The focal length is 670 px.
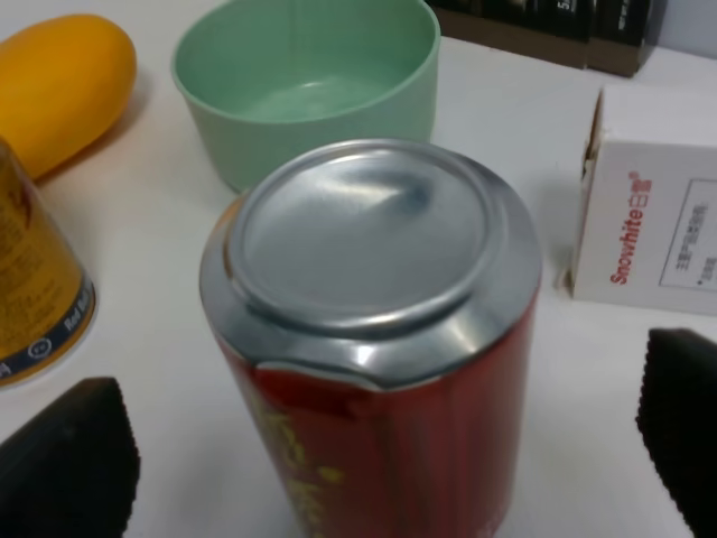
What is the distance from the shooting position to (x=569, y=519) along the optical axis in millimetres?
172

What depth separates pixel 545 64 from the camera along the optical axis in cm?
34.1

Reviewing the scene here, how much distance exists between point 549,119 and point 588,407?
15.9 cm

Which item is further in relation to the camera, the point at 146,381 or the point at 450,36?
the point at 450,36

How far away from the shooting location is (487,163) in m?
0.29

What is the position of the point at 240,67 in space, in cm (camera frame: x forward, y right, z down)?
(32.9, -5.6, -9.9)

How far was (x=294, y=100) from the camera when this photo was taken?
34.4cm

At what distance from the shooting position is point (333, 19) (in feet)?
1.09

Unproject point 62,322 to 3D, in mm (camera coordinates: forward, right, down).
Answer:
(242, -104, 18)

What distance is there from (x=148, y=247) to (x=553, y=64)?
0.21 metres

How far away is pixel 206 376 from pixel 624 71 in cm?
23.7

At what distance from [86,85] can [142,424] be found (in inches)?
6.60

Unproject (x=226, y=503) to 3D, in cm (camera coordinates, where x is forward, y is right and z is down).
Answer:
(19.3, -3.7, 6.6)

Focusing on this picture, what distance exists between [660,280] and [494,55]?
0.19m

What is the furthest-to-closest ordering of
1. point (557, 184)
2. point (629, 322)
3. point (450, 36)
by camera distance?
point (450, 36) > point (557, 184) > point (629, 322)

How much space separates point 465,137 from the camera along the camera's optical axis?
1.005 ft

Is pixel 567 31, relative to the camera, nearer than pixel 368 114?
No

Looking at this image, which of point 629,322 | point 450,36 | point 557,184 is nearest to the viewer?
point 629,322

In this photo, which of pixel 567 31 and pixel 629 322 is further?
pixel 567 31

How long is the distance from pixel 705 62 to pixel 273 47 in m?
0.20

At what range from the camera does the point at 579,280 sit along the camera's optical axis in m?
0.22

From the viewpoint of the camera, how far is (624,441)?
186mm

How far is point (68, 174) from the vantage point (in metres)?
0.32
